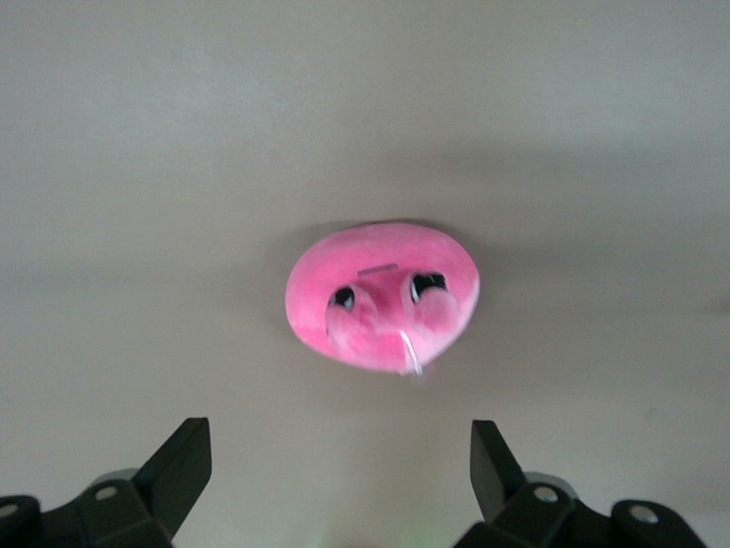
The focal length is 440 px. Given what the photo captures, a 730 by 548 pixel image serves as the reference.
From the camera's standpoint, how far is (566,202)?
1.588 feet

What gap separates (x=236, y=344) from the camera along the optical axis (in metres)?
0.527

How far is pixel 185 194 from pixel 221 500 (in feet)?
1.371

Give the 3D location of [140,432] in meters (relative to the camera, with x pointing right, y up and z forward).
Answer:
(-0.293, -0.197, 0.564)

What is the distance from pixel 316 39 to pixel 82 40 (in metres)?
0.222

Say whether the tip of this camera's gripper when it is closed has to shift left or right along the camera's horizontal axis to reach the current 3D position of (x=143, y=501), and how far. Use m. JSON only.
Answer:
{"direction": "left", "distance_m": 0.048}

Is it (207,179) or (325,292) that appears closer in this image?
(325,292)

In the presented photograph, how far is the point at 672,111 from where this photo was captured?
1.496 ft

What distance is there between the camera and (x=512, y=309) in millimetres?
524

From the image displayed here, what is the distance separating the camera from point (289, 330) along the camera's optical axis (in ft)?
1.717

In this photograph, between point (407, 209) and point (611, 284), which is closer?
point (407, 209)

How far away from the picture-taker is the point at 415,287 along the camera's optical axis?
13.54 inches

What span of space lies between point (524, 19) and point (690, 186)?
0.259 m

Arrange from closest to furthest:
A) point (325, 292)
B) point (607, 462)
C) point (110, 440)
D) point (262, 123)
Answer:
point (325, 292)
point (262, 123)
point (110, 440)
point (607, 462)

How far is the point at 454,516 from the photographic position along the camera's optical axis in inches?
24.66

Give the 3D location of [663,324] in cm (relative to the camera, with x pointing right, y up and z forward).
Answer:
(36.1, -5.6, 53.7)

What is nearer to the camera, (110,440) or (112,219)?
(112,219)

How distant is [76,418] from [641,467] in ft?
2.479

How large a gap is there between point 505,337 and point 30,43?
581 millimetres

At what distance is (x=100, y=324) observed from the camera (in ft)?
1.685

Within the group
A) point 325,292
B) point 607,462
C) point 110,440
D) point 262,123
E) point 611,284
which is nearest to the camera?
point 325,292

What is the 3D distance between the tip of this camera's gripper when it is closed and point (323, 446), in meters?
0.447

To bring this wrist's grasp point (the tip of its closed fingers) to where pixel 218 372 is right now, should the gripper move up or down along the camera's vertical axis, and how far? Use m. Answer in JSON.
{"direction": "down", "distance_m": 0.052}

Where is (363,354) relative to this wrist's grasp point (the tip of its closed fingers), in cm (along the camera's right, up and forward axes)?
(0.6, 0.2, 19.0)

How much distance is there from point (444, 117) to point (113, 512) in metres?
0.434

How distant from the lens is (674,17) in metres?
0.428

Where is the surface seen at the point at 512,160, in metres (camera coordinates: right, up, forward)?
(0.153, 0.126, 0.467)
